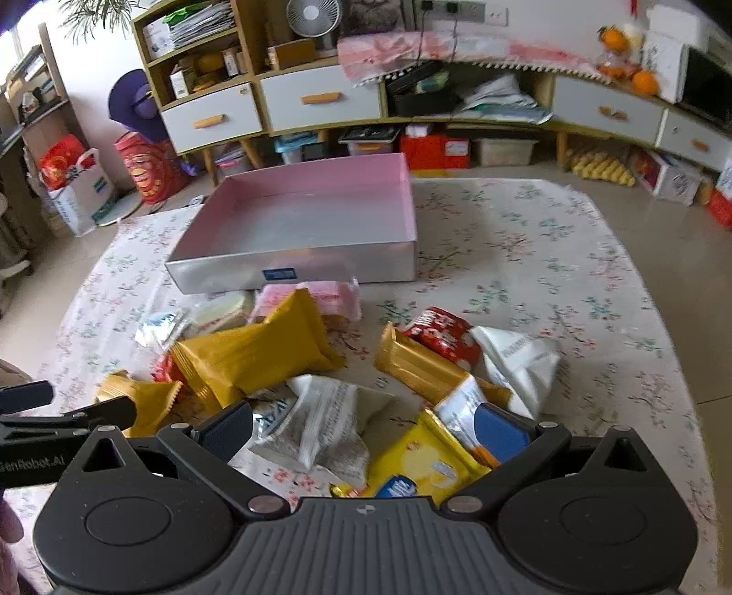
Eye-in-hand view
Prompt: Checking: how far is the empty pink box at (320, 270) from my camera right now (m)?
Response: Roughly 0.298 metres.

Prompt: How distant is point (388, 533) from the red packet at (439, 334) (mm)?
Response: Roughly 198 millimetres.

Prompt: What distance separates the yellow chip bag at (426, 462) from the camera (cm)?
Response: Roughly 19.0 centimetres.

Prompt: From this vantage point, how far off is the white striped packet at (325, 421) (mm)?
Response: Roughly 196 millimetres.

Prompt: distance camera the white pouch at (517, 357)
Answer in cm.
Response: Roughly 20.3 centimetres.

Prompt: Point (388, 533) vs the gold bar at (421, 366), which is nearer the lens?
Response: Point (388, 533).

